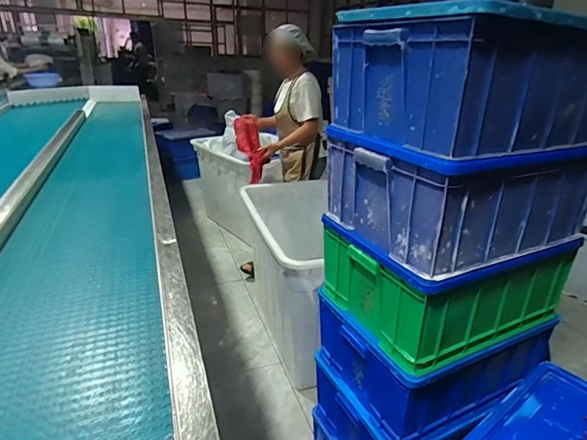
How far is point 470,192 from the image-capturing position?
2.418 feet

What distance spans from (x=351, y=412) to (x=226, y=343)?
106.0cm

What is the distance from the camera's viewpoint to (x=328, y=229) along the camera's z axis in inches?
42.54

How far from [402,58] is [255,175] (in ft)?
5.518

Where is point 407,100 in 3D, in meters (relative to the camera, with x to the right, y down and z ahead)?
(0.215, -0.225, 0.760)

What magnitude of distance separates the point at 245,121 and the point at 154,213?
1388 mm

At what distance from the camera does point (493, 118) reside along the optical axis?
70.2 centimetres

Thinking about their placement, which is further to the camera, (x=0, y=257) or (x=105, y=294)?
(x=0, y=257)

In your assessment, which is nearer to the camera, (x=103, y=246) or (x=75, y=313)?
(x=75, y=313)

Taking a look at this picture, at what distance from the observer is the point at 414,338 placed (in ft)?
2.799

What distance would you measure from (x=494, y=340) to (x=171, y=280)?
784 millimetres

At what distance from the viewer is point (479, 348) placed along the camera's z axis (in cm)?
95.6

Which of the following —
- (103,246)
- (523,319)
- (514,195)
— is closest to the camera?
(514,195)

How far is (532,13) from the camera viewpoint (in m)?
0.624

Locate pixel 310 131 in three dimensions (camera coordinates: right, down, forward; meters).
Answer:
(0.102, -0.507, 2.326)

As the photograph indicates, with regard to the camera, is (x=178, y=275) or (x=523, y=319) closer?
(x=178, y=275)

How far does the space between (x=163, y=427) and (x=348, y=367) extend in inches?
25.97

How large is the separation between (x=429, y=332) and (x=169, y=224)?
758mm

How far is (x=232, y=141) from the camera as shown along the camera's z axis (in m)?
2.832

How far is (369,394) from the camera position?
3.528ft

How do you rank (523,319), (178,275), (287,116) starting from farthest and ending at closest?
(287,116), (523,319), (178,275)

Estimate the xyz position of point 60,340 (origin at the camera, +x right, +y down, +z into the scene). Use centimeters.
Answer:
(-43.6, 22.7, 78.9)

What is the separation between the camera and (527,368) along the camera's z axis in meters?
1.137
